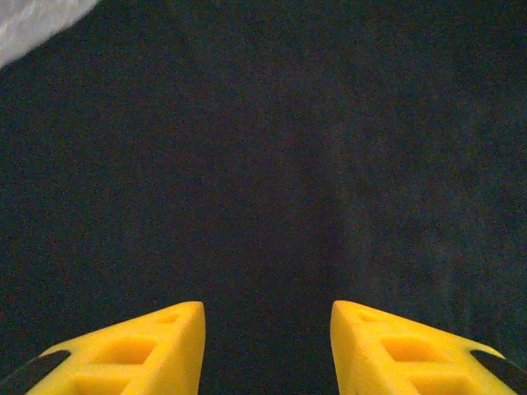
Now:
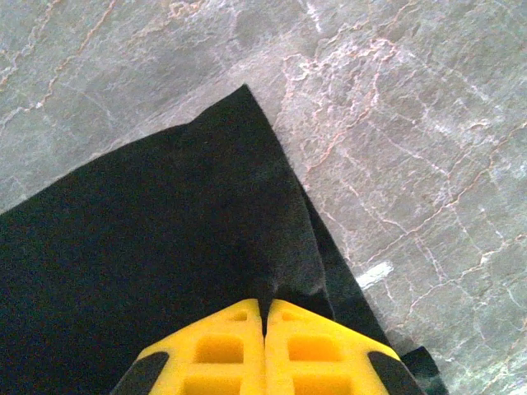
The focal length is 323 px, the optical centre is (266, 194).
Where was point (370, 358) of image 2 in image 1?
on the gripper
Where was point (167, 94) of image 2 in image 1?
out of view
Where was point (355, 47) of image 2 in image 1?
out of view
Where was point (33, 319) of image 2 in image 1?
out of view
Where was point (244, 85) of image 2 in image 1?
out of view
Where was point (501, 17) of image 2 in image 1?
out of view
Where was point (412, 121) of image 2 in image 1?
out of view
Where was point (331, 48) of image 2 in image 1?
out of view
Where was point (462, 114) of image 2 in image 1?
out of view
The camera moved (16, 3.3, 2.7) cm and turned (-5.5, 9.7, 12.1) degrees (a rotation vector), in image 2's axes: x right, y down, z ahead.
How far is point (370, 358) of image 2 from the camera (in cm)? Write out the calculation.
Same point in image 1: it moves with the camera, so can't triangulate
Estimated depth ≈ 6.1 cm
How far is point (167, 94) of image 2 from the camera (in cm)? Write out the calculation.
Same point in image 1: out of view, so can't triangulate
Estimated depth ≈ 12.9 cm
